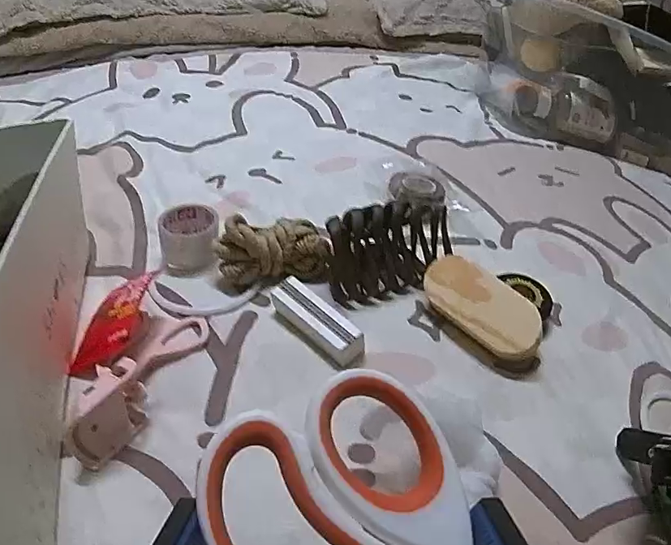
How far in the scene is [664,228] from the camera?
1.647ft

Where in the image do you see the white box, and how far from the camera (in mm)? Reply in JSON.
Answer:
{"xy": [32, 344], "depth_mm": 204}

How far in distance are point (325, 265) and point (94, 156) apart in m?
0.313

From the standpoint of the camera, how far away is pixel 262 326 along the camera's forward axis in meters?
0.315

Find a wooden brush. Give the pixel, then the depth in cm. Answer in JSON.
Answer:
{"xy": [483, 311], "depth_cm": 30.7}

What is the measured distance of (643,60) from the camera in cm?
55.1

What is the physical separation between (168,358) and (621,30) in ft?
2.127

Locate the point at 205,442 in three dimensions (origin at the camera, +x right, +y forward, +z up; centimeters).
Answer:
(-6.9, 24.4, -8.7)

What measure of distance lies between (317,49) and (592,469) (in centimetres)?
83.6

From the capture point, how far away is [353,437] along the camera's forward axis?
25.3cm

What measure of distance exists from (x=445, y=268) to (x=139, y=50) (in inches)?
28.79

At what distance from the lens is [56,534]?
189 mm

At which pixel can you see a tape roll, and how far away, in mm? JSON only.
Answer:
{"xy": [188, 234], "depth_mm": 340}

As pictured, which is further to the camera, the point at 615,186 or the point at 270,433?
the point at 615,186

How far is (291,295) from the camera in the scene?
1.023ft

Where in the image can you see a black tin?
(527,295)

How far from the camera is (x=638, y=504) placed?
22.5 cm

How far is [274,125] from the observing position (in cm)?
55.6

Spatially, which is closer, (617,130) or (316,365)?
(316,365)

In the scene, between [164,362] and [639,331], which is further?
[639,331]

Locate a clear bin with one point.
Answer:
[600,76]

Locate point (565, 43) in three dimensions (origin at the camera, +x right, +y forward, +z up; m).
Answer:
(0.299, 0.571, 0.323)

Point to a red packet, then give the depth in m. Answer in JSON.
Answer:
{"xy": [113, 319], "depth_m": 0.277}
